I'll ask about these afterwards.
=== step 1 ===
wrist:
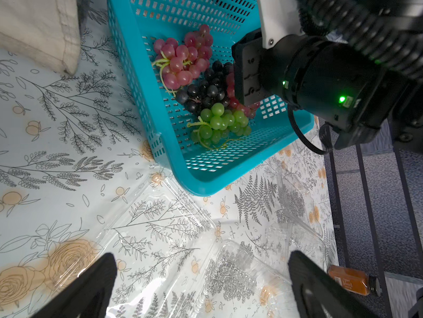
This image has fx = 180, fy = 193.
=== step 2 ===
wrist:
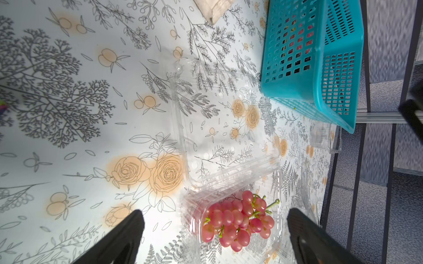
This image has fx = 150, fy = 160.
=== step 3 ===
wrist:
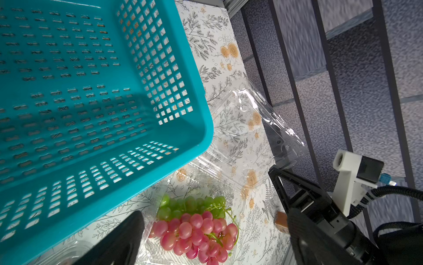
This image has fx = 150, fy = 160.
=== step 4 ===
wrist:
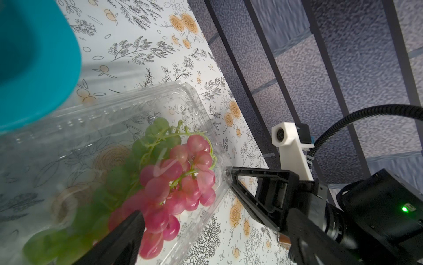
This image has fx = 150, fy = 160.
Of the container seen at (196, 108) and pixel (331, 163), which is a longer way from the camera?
Pixel (331, 163).
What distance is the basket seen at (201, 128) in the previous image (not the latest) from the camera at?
19.2 centimetres.
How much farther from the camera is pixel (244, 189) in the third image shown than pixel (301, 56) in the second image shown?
16.9 centimetres.
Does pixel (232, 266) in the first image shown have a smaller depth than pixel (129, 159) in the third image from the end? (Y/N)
N.
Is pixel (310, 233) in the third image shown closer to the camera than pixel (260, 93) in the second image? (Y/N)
Y.
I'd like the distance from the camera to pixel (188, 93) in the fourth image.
25.6 centimetres.
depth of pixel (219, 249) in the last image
21.9 centimetres.
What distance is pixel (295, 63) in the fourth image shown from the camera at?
32.9 centimetres.
